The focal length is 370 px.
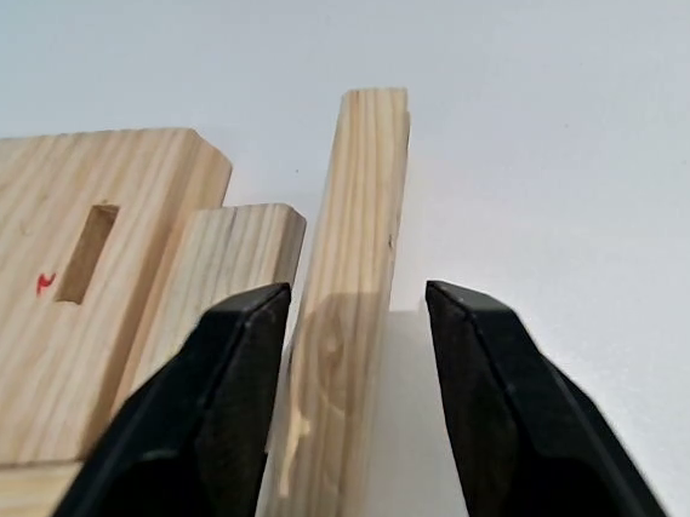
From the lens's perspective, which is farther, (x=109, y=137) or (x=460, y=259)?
(x=109, y=137)

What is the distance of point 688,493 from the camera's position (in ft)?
0.272

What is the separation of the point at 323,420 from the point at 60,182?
13.9cm

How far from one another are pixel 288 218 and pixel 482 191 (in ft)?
0.221

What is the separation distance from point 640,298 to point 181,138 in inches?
6.29

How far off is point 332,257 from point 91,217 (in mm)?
94

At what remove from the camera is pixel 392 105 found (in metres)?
0.128

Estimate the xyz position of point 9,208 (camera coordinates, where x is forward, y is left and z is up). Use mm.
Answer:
(148, 131, 19)

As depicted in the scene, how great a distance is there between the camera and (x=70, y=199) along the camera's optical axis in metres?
0.142

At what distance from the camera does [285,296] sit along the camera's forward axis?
9.4cm

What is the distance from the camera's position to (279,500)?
81mm

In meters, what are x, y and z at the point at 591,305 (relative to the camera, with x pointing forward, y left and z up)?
(0.105, -0.072, -0.014)

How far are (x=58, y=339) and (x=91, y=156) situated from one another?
2.86 inches

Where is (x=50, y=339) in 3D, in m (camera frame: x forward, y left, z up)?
(0.117, 0.092, -0.025)

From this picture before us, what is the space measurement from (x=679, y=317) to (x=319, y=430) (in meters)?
0.102

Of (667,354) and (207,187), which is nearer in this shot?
(667,354)

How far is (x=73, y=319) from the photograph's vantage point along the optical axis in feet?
0.390

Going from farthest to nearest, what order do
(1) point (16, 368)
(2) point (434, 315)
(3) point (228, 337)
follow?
1. (1) point (16, 368)
2. (2) point (434, 315)
3. (3) point (228, 337)

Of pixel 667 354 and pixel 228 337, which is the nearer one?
pixel 228 337

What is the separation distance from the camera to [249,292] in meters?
0.091

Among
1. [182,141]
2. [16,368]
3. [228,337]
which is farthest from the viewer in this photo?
[182,141]

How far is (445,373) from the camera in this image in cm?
8.4

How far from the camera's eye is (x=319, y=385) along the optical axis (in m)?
0.089
